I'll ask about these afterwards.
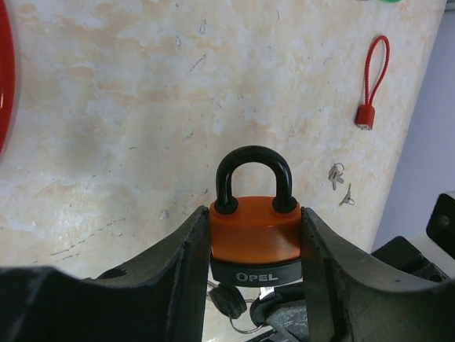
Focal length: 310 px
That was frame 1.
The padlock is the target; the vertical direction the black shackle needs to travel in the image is down.
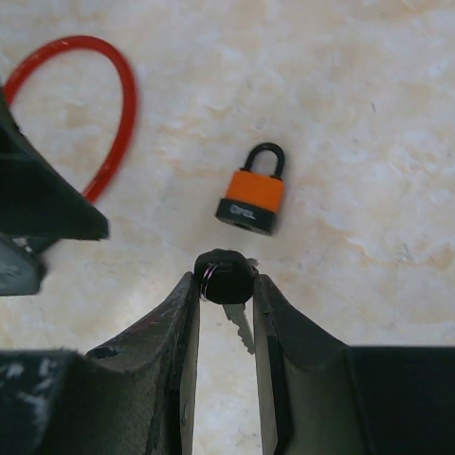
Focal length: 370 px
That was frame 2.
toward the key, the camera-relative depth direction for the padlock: closer
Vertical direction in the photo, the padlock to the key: down.
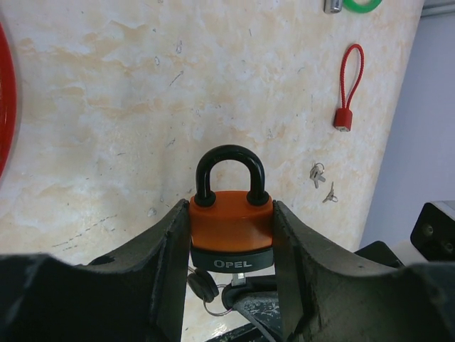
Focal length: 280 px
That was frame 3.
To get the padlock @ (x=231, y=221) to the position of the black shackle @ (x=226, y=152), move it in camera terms 0.2 centimeters left, 3.1 centimeters up and 0.6 centimeters back.
